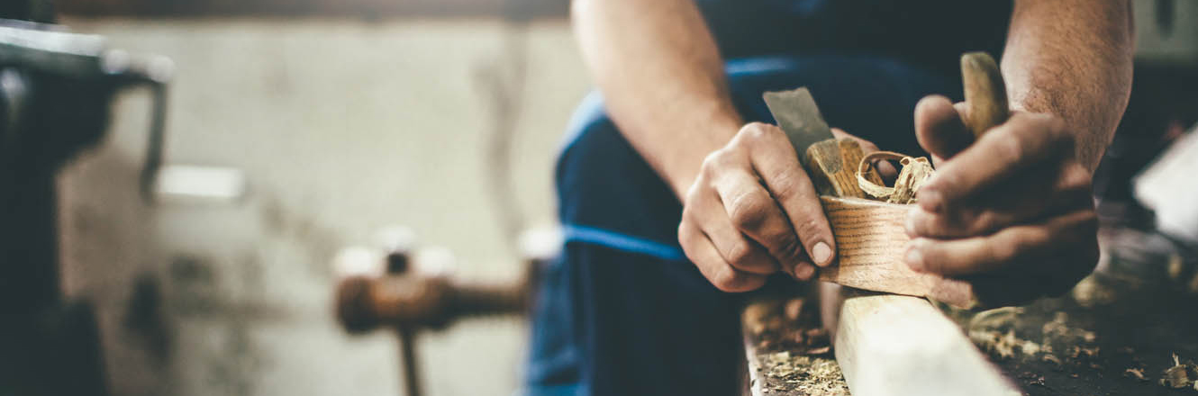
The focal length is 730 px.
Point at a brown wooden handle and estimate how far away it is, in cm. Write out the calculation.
Pixel: (984, 93)
Endpoints: (977, 53), (988, 130)
Size in pixels = √((988 − 977)² + (130 − 53)²) = 78 px
Real size ≈ 4.5 cm
Depth = focal length × real size / size in pixels = 730 × 4.5 / 78 = 42.1 cm
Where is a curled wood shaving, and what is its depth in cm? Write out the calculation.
Pixel: (901, 184)
Endpoints: (857, 177), (931, 175)
Size in pixels = √((931 − 857)² + (177 − 175)²) = 74 px
Real size ≈ 5.2 cm
Depth = focal length × real size / size in pixels = 730 × 5.2 / 74 = 51.3 cm
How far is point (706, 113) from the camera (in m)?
0.72
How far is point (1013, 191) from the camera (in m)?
0.42
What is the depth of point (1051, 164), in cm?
40.7
